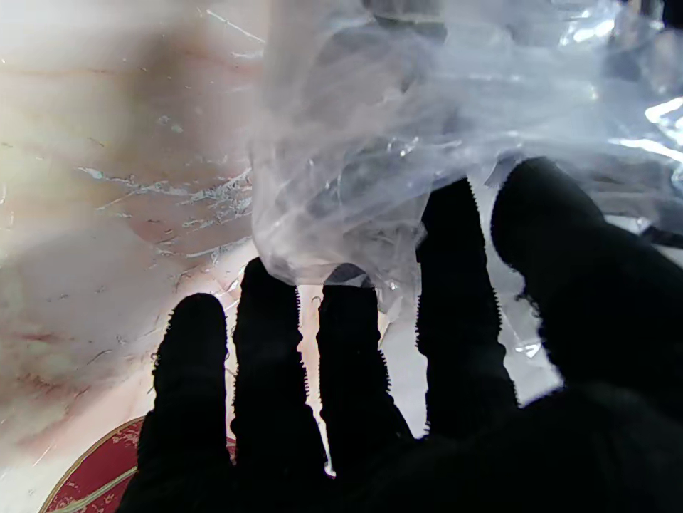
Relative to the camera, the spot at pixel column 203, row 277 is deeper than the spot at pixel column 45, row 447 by 8 centimetres.
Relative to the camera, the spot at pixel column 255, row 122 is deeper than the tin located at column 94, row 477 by 11 centimetres.
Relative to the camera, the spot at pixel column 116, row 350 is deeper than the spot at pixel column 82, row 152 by 3 centimetres.
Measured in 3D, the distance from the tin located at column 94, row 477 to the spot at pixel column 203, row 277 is 12 centimetres.
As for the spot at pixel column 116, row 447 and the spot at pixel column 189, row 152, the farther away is the spot at pixel column 189, row 152.
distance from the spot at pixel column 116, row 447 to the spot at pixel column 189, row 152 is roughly 17 centimetres
